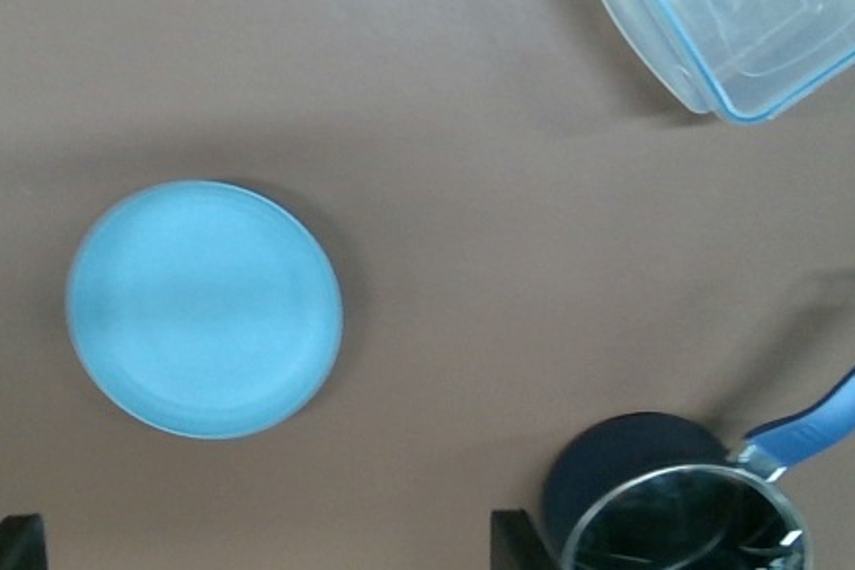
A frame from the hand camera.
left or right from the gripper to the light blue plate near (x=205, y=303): Left
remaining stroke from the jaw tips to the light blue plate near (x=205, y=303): 410 millimetres
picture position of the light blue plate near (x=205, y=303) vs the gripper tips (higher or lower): Higher
